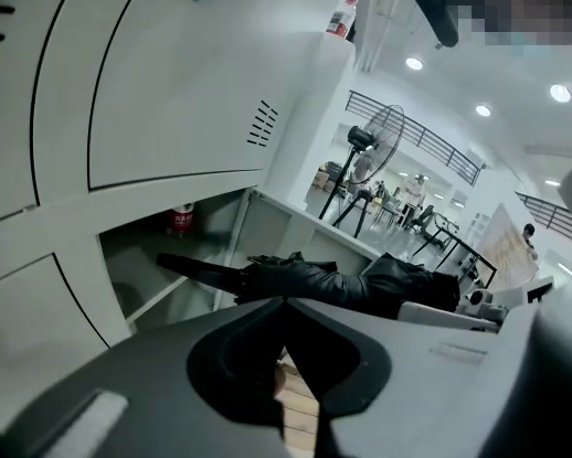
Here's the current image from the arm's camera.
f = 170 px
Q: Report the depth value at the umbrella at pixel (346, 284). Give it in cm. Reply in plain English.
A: The depth of the umbrella at pixel (346, 284) is 14.0 centimeters.
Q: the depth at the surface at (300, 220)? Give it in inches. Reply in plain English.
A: Along the camera's viewing axis, the surface at (300, 220) is 10.5 inches out.
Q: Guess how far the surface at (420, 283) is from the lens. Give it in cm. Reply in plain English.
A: The camera is separated from the surface at (420, 283) by 12.7 centimeters.
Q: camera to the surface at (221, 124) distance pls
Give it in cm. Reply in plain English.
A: The surface at (221, 124) sits 13.8 centimeters from the camera.
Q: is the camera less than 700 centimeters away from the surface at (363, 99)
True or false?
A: True
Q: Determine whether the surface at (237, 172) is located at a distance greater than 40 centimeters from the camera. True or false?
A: False
